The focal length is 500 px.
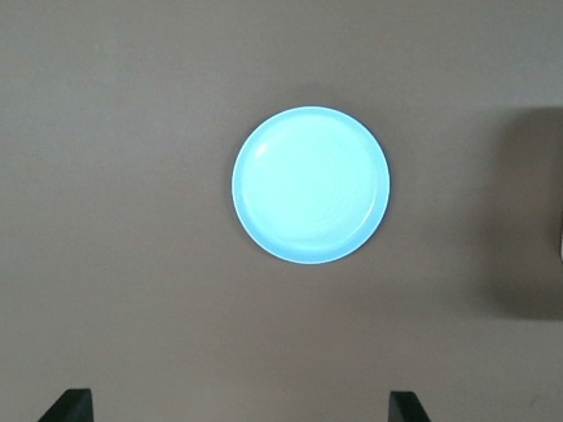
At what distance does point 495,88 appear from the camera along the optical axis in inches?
23.42

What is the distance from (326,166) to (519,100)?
0.238 meters

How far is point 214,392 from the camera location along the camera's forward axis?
0.640 m

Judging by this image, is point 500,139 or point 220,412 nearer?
point 500,139

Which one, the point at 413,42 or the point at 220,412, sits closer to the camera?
the point at 413,42

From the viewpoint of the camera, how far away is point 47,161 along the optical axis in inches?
24.31

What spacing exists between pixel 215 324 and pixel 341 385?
0.178m

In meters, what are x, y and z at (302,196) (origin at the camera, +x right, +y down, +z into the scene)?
(0.025, -0.017, 0.606)

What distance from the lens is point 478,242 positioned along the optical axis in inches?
24.12

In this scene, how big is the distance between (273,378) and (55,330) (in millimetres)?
291

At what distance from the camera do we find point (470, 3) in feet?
1.924

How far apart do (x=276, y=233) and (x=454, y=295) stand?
234 mm

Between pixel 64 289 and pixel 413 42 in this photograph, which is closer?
pixel 413 42

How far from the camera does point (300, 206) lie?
23.92 inches

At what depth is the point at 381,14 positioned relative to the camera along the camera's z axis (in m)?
0.591

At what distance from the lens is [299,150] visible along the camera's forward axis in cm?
60.1

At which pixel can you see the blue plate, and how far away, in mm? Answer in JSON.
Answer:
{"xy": [311, 185], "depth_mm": 605}

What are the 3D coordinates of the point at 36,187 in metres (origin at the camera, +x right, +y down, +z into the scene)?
(-0.306, -0.030, 0.621)
